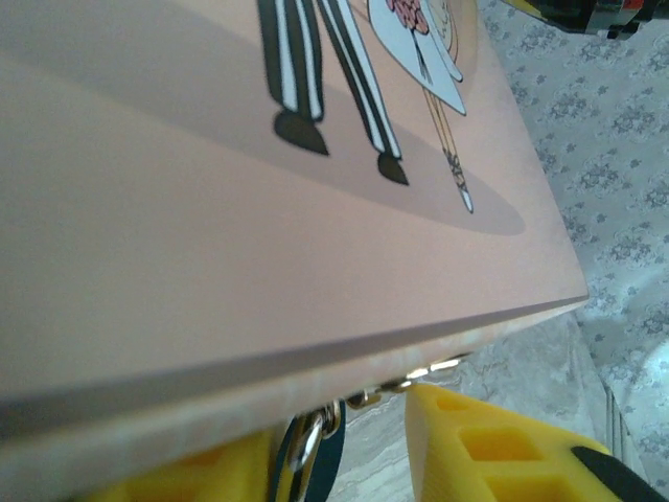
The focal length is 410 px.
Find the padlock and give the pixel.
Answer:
(337, 453)

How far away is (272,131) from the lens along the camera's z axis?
0.225ft

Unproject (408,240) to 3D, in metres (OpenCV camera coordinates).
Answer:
(0.015, -0.003, 0.091)

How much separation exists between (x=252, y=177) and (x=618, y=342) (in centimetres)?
72.9

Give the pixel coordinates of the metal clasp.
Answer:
(438, 368)

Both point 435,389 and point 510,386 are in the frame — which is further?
point 510,386

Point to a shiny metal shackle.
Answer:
(304, 445)

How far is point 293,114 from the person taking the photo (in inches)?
2.90

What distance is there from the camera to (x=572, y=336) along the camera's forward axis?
536mm

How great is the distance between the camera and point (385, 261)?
0.08 meters

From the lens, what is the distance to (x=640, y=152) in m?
0.58

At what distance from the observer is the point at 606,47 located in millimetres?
581

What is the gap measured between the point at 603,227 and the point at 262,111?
683 millimetres

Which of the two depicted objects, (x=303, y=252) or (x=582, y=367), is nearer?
(x=303, y=252)

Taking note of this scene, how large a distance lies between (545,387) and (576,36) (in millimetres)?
525

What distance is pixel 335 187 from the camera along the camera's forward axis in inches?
3.04

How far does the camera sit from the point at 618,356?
0.63 m

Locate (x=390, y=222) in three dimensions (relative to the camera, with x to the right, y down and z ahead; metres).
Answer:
(0.011, -0.006, 0.088)

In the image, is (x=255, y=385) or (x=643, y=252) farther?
(x=643, y=252)
